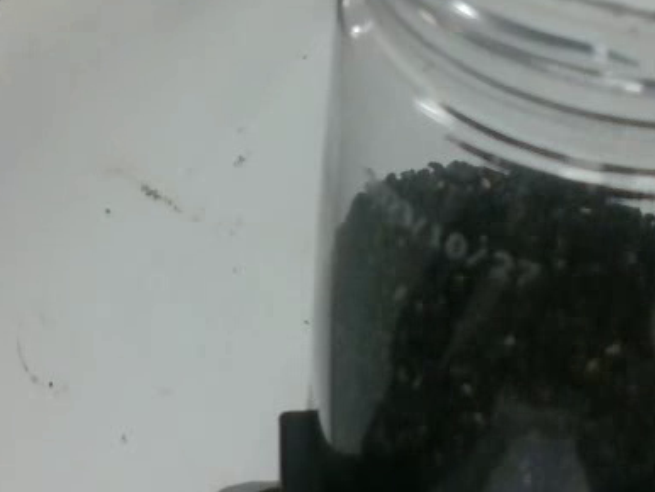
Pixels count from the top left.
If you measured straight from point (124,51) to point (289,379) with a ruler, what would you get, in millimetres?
It's about 272mm.
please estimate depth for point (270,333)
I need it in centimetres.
The depth is 46.4cm.
